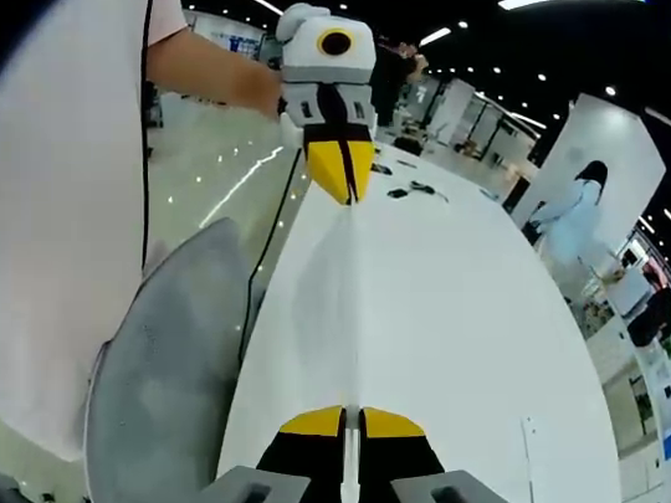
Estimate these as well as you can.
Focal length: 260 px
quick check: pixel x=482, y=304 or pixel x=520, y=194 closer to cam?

pixel x=482, y=304

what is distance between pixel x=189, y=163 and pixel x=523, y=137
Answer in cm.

647

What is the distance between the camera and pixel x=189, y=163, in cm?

274

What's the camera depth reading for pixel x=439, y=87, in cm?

504

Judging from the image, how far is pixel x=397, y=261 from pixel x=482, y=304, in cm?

27

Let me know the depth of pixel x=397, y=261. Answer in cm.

66

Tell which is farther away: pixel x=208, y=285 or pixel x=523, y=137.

pixel x=523, y=137

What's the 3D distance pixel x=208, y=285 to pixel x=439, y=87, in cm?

672

